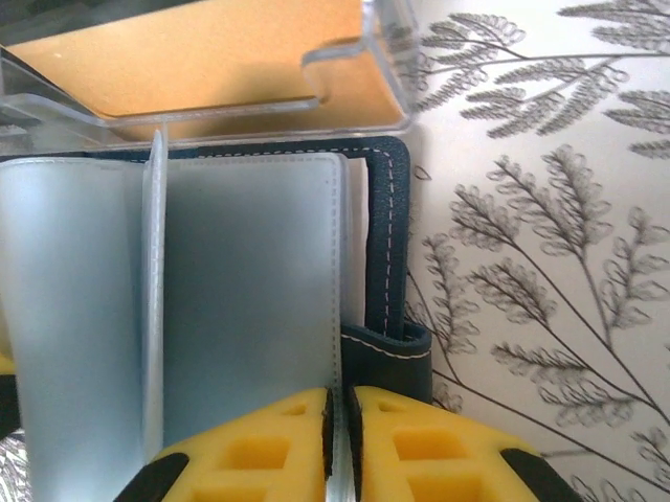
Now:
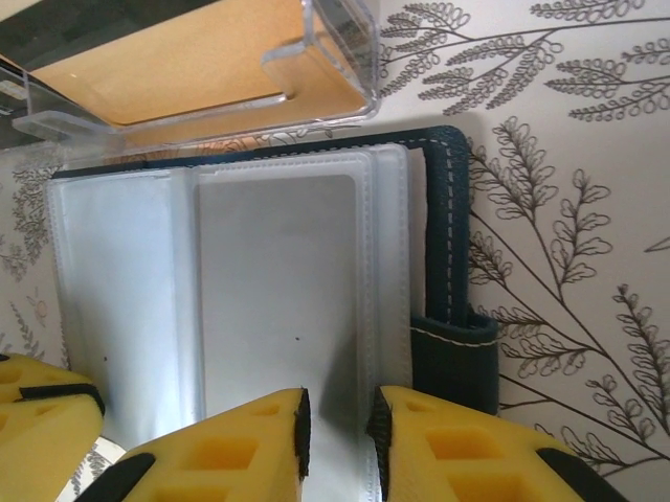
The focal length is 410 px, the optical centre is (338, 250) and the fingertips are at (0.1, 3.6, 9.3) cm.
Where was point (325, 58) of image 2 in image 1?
[376, 63]
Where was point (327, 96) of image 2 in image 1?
[362, 106]
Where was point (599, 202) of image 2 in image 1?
[657, 244]
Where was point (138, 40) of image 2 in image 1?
[149, 22]
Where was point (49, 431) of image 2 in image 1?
out of view
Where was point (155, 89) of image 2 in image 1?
[159, 80]
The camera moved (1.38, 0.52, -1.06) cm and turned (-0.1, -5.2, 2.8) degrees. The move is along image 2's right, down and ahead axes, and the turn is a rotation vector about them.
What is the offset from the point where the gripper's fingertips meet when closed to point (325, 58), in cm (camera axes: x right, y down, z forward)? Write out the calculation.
Same point in image 1: (376, 63)
Lens distortion: small
Without the rotation = (376, 63) rotated by (0.1, 5.2, -2.8) degrees = (405, 57)
Disparity in x = 405 - 325 = 80 px
Pixels from centre = 405 - 338 = 67 px
Depth = (focal length · move right - pixels from centre · move ahead) / disparity = (410 · 1.38 - 67 · (-1.06)) / 80 = (565.8 - (-71.02)) / 80 = 636.82 / 80 = 8.0 cm
Right of the camera = (x - centre x) · depth / focal length = (325 - 338) · 8.0 / 410 = -0.3 cm
Down from the camera = (y - centre y) · depth / focal length = (58 - 250) · 8.0 / 410 = -3.7 cm
Offset = (right, down, depth) - fingertips = (-0.3, -3.7, 8.0) - (0.1, 3.6, 9.3) = (-0.4, -7.3, -1.3) cm
If I closed now, would that point be between the fingertips? no
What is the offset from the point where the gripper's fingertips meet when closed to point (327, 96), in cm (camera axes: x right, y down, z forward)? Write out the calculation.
Same point in image 1: (362, 106)
Lens distortion: small
Without the rotation = (362, 106) rotated by (0.1, 5.2, -2.8) degrees = (392, 102)
Disparity in x = 392 - 327 = 65 px
Pixels from centre = 392 - 338 = 54 px
Depth = (focal length · move right - pixels from centre · move ahead) / disparity = (410 · 1.38 - 54 · (-1.06)) / 65 = (565.8 - (-57.24)) / 65 = 623.04 / 65 = 9.6 cm
Right of the camera = (x - centre x) · depth / focal length = (327 - 338) · 9.6 / 410 = -0.3 cm
Down from the camera = (y - centre y) · depth / focal length = (96 - 250) · 9.6 / 410 = -3.6 cm
Offset = (right, down, depth) - fingertips = (-0.3, -3.6, 9.6) - (0.1, 3.6, 9.3) = (-0.4, -7.2, 0.3) cm
If I closed now, would that point be between the fingertips? no
